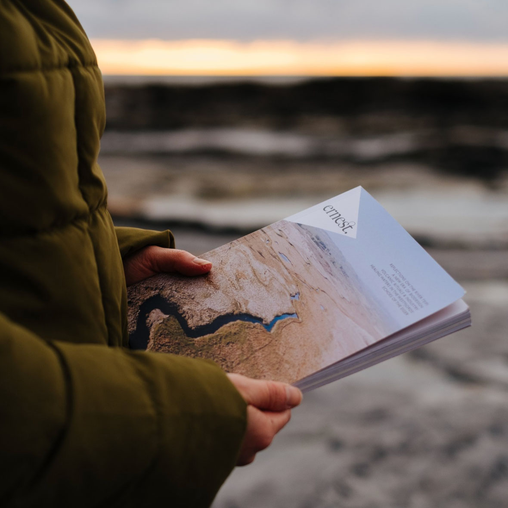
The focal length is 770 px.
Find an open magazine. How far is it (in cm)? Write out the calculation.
Position in the image: (304, 298)
Edges: (128, 321), (451, 278)
Apparent size = √((451 - 128)² + (321 - 278)²) = 326 px
Real size ≈ 25.0 cm
Depth = focal length × real size / apparent size = 770 × 25.0 / 326 = 59.0 cm
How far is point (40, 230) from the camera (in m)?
0.485
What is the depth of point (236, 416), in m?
0.483
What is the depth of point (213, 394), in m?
0.478
